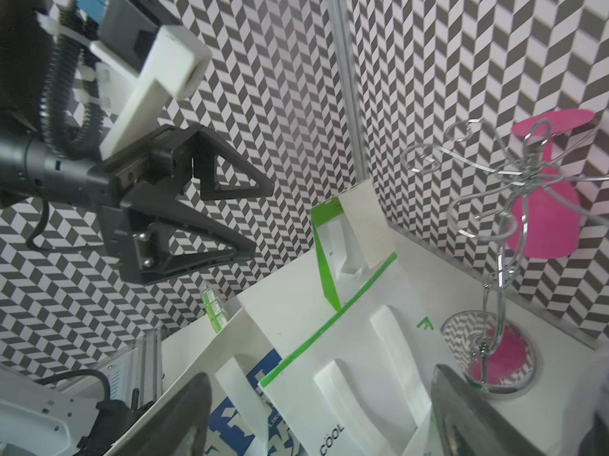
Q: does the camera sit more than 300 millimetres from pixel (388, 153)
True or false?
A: true
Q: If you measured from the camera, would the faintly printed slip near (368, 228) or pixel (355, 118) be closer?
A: the faintly printed slip near (368, 228)
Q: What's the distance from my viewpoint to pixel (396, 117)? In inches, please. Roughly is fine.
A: 24 inches
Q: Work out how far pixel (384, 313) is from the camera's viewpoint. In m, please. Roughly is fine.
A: 0.29 metres
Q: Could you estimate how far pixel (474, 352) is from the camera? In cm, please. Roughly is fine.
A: 43 centimetres
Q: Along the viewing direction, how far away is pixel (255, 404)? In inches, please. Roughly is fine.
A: 12 inches
